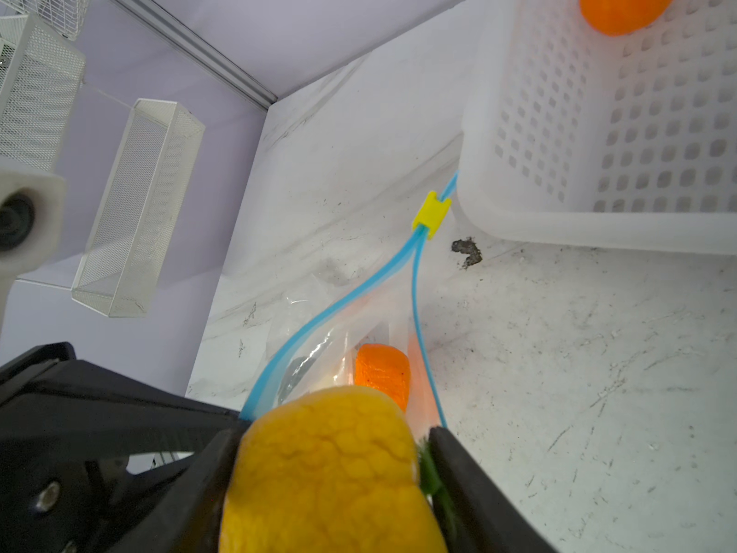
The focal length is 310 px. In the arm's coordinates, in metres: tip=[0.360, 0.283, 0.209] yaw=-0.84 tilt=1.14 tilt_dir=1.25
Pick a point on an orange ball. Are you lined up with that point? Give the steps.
Orange ball: pixel (617, 18)
Going straight down, the gripper lands at: (326, 444)
Gap right in the picture ≈ 0.122 m
Gap up in the picture ≈ 0.223 m
Picture right, in the arm's axes = (cos(yaw), sin(yaw)) = (cos(-0.84), sin(-0.84)) = (0.667, -0.745)
Picture up, in the arm's axes = (-sin(yaw), cos(yaw)) = (0.745, 0.667)
Move = gap right · picture right + gap up · picture up = 0.122 · (0.667, -0.745) + 0.223 · (0.745, 0.667) = (0.248, 0.058) m
Goal = tip + move = (0.360, 0.283) + (0.248, 0.058) = (0.608, 0.341) m
Distance to move = √(0.248² + 0.058²) = 0.255 m
Lined up (within 0.02 m)? 0.255 ≥ 0.02, so no
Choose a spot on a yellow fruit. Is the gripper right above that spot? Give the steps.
Yellow fruit: pixel (325, 490)
Going straight down, the gripper lands at: (326, 444)
Gap right in the picture ≈ 0.021 m
Gap up in the picture ≈ -0.007 m
Picture right, in the arm's axes = (cos(yaw), sin(yaw)) = (cos(-0.84), sin(-0.84)) = (0.667, -0.745)
Picture up, in the arm's axes = (-sin(yaw), cos(yaw)) = (0.745, 0.667)
Move = gap right · picture right + gap up · picture up = 0.021 · (0.667, -0.745) + (-0.007) · (0.745, 0.667) = (0.009, -0.020) m
Goal = tip + move = (0.360, 0.283) + (0.009, -0.020) = (0.369, 0.263) m
Distance to move = √(0.009² + (-0.020)²) = 0.022 m
Lined up (within 0.02 m)? 0.022 ≥ 0.02, so no
